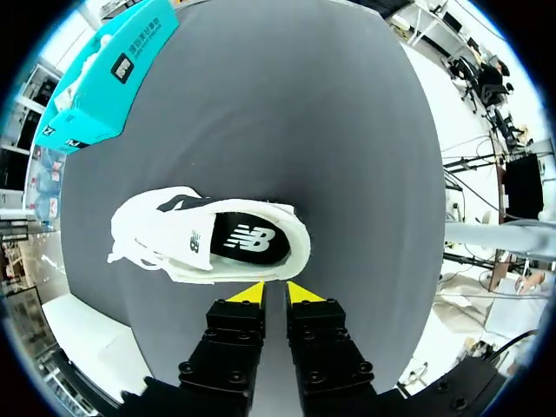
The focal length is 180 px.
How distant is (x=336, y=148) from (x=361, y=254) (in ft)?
0.55

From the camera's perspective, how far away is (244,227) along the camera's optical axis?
0.21 metres

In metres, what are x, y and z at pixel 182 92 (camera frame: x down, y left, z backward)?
(-0.221, 0.173, -0.250)

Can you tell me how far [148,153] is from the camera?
0.25 meters

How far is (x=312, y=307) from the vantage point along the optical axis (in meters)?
0.08

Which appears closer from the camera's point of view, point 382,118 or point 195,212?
point 195,212

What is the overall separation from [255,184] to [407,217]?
0.860 ft

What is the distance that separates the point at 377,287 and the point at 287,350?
0.19 m

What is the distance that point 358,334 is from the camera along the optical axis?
25.9 cm

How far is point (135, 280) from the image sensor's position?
0.797 feet

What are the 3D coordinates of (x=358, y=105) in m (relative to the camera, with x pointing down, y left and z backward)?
(-0.191, -0.145, -0.263)

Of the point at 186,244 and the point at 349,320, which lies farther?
the point at 349,320

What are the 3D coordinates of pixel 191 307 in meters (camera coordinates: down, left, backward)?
(0.155, 0.139, -0.247)

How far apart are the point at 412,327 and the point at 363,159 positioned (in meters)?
0.38

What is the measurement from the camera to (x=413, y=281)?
0.26 metres

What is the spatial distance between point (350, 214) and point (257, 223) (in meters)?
0.14

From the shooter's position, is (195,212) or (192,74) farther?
(192,74)

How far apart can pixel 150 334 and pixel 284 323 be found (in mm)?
275

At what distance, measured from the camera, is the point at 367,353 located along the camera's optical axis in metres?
0.26

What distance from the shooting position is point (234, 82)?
0.834ft

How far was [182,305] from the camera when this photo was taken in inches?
9.71
